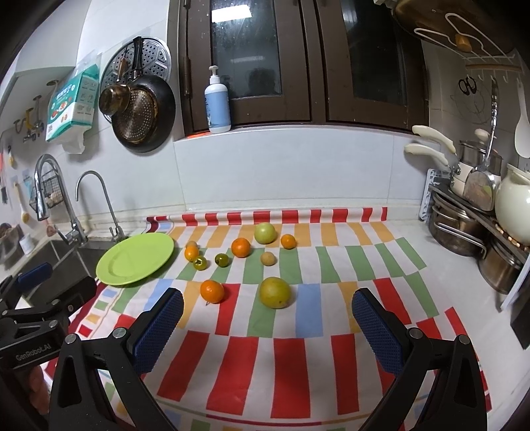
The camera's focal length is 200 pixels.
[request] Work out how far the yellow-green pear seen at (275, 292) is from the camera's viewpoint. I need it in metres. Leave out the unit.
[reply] 0.284
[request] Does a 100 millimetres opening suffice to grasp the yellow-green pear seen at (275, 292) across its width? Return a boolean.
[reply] True
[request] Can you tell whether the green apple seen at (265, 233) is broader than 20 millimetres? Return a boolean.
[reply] True
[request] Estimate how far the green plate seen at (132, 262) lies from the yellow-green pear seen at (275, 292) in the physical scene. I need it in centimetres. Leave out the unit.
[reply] 36.5
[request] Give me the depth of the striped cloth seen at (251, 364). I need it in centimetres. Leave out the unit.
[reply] 21.8
